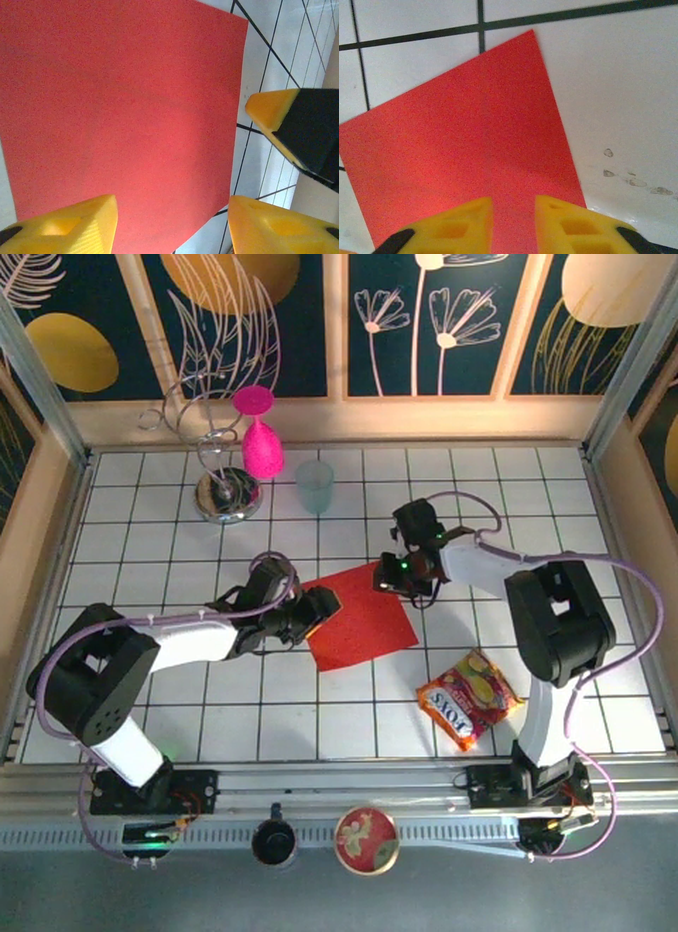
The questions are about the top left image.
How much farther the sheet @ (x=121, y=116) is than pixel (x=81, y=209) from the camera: 42 mm.
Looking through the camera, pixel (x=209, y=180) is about 204 mm away.
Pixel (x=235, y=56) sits 193 mm from the camera.
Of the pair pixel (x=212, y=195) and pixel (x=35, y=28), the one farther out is pixel (x=212, y=195).
